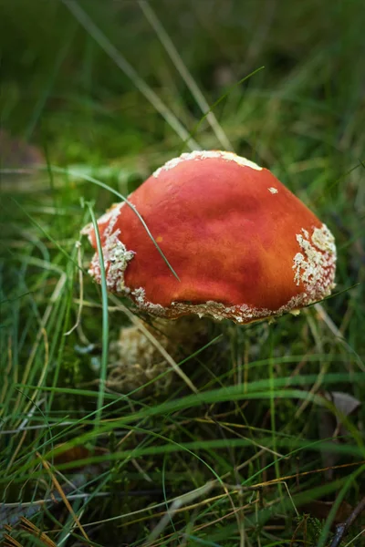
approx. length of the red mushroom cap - 0.091 metres
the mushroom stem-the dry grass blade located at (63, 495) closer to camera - the dry grass blade
